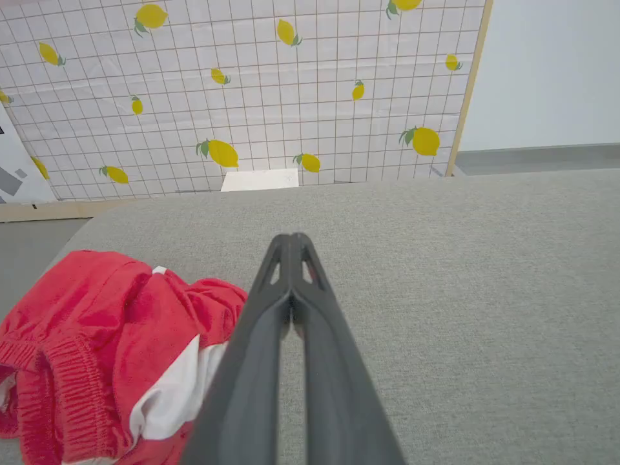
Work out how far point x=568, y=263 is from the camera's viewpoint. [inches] 11.7in
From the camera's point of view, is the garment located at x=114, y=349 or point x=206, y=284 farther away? Point x=206, y=284
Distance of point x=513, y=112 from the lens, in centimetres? 97.4cm
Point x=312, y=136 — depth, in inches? 32.5in
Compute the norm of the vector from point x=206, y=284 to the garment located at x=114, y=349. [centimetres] 7.8cm
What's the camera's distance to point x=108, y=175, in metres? 0.844m
